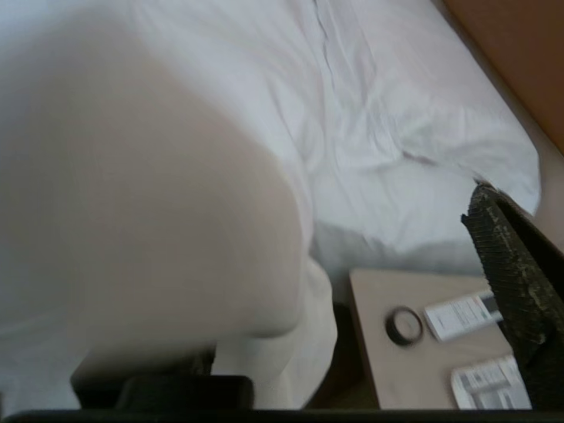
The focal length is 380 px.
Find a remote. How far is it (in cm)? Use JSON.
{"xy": [463, 314], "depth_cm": 60.8}
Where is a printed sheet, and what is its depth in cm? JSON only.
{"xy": [486, 385], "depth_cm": 53.5}
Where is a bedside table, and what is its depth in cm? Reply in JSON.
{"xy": [424, 364], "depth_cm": 53.4}
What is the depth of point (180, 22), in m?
0.502
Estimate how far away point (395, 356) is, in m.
0.527
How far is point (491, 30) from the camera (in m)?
0.934
